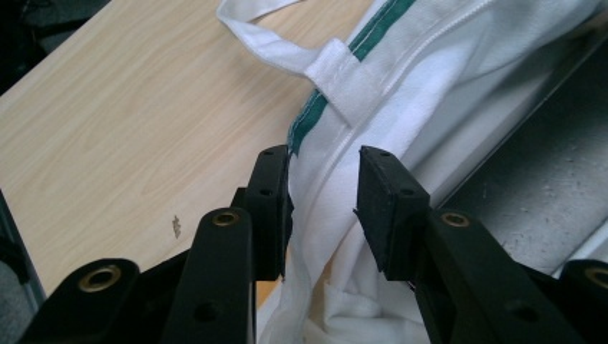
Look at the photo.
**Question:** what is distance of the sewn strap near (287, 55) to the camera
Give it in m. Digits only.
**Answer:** 0.158

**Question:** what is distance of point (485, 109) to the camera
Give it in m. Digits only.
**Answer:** 0.192

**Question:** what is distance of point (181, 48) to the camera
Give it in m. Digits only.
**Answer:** 0.258

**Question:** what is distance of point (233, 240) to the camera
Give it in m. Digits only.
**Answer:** 0.068

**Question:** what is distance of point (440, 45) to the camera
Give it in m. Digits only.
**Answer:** 0.151

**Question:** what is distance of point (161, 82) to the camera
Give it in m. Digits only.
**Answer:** 0.254

